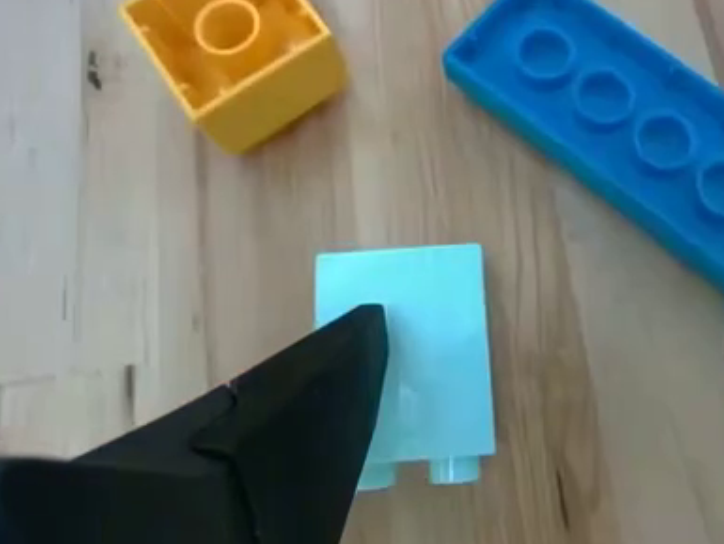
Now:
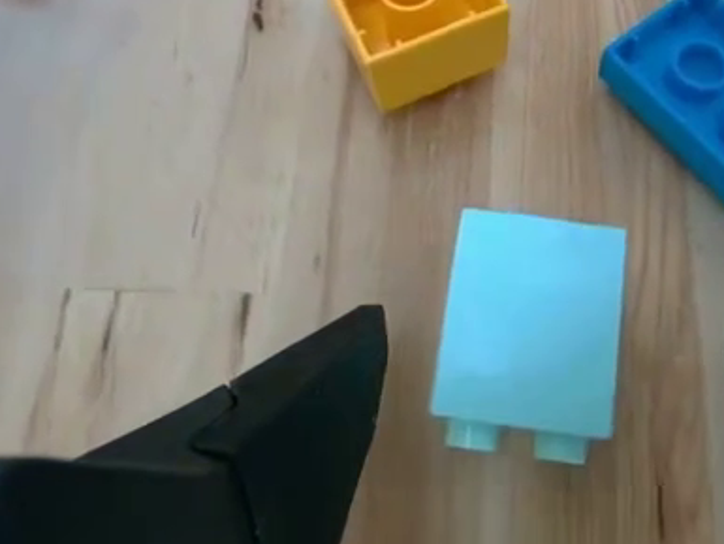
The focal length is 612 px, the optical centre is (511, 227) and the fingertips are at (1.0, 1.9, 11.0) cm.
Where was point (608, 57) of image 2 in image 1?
[448, 61]
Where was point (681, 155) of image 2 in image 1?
[541, 147]
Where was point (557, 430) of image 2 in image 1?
[446, 455]
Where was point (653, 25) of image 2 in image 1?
[489, 20]
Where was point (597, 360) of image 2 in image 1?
[470, 381]
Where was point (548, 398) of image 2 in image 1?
[433, 426]
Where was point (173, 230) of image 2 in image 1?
[43, 315]
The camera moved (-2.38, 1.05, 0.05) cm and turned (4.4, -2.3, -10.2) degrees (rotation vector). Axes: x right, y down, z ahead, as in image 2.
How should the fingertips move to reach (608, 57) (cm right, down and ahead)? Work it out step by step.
In image 1: (448, 61)
Lens distortion: small
Without the rotation = (448, 61) rotated by (-4.4, 2.3, 10.2) degrees = (499, 104)
Shift in x = 499 - 608 = -109 px
Pixels from centre = 499 - 511 = -12 px
Depth = (focal length * move right - pixels from centre * move ahead) / shift = (612 * (-2.38) - (-12) * 0.05) / (-109) = (-1456.56 - (-0.6)) / (-109) = -1455.96 / (-109) = 13.4 cm
Right of the camera = (x - centre x) * depth / focal length = (608 - 511) * 13.4 / 612 = 2.1 cm
Down from the camera = (y - centre y) * depth / focal length = (57 - 227) * 13.4 / 612 = -3.7 cm
From the fingertips = (right, down, depth) - fingertips = (2.1, -3.7, 13.4) - (1.0, 1.9, 11.0) = (1.1, -5.6, 2.4) cm
Between the fingers? no
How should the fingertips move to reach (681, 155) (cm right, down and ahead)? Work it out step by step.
In image 1: (541, 147)
Lens distortion: small
Without the rotation = (541, 147) rotated by (-4.4, 2.3, 10.2) degrees = (575, 203)
Shift in x = 575 - 681 = -106 px
Pixels from centre = 575 - 511 = 64 px
Depth = (focal length * move right - pixels from centre * move ahead) / shift = (612 * (-2.38) - 64 * 0.05) / (-106) = (-1456.56 - 3.2) / (-106) = -1459.76 / (-106) = 13.8 cm
Right of the camera = (x - centre x) * depth / focal length = (681 - 511) * 13.8 / 612 = 3.8 cm
Down from the camera = (y - centre y) * depth / focal length = (155 - 227) * 13.8 / 612 = -1.6 cm
From the fingertips = (right, down, depth) - fingertips = (3.8, -1.6, 13.8) - (1.0, 1.9, 11.0) = (2.8, -3.5, 2.8) cm
Between the fingers? no
